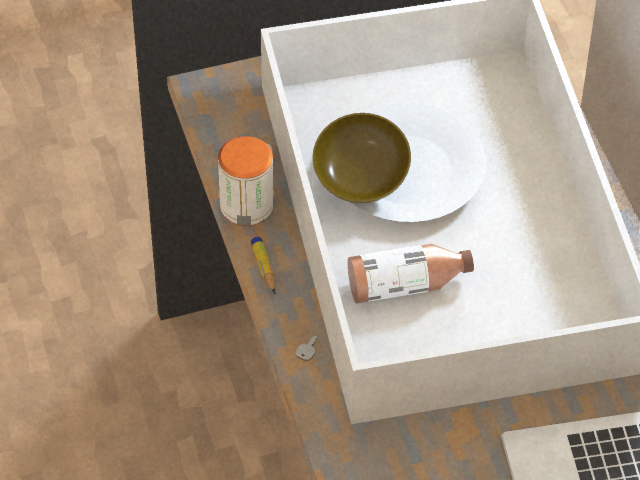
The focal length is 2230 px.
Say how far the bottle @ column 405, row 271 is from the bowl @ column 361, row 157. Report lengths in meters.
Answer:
0.2
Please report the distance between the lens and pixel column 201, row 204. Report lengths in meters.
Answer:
3.7
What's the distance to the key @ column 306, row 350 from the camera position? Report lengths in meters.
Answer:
2.9
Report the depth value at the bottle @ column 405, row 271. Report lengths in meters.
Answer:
3.0
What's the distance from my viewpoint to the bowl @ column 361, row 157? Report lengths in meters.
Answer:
3.1
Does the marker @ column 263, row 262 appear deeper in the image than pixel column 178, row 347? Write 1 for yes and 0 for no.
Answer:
0
